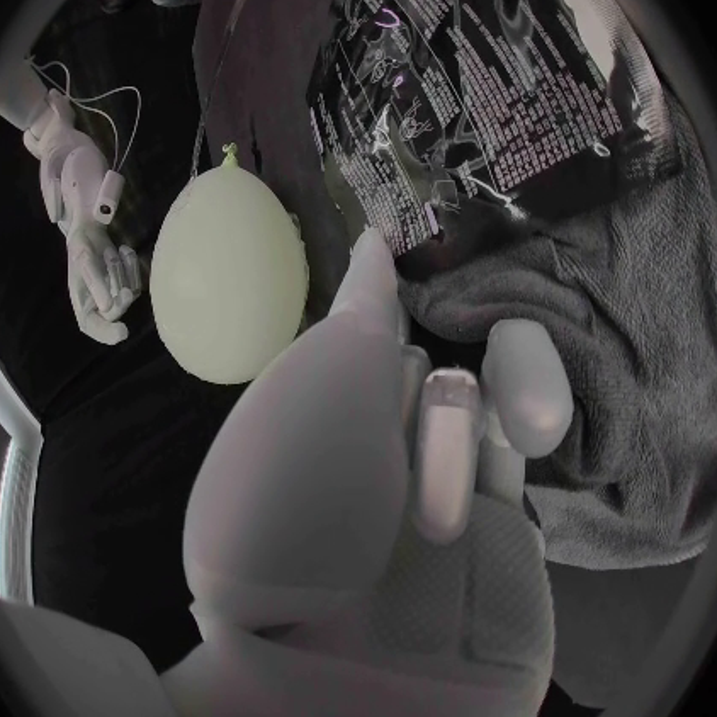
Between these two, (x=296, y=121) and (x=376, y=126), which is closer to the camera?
(x=376, y=126)

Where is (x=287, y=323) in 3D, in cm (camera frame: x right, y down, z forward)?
(-6.5, -2.6, 20.6)

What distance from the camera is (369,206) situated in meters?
0.116

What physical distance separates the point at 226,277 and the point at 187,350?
2.54 inches

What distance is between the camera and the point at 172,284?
14.5 cm

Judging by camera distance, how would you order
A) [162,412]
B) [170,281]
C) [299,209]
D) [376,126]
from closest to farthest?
[376,126] < [170,281] < [299,209] < [162,412]

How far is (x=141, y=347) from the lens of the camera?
0.906 meters

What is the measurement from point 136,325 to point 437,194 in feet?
4.712

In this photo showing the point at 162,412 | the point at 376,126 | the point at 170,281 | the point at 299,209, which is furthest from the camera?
the point at 162,412

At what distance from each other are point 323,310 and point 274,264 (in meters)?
0.074

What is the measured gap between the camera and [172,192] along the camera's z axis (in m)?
0.680

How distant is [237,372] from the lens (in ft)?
0.632

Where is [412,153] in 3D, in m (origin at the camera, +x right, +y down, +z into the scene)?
(0.024, -0.071, 0.084)

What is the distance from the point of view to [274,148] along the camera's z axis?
0.626 ft

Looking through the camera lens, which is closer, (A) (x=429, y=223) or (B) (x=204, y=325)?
(A) (x=429, y=223)

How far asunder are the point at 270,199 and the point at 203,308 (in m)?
0.095

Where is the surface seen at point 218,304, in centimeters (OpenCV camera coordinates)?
(-10.9, -3.3, 15.8)

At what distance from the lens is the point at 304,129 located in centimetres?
14.5

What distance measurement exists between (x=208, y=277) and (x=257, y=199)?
6.7cm

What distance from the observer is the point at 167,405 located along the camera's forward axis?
2.425 feet

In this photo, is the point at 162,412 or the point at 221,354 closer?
the point at 221,354

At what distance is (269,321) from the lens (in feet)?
0.616

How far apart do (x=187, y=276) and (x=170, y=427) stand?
2.745 ft
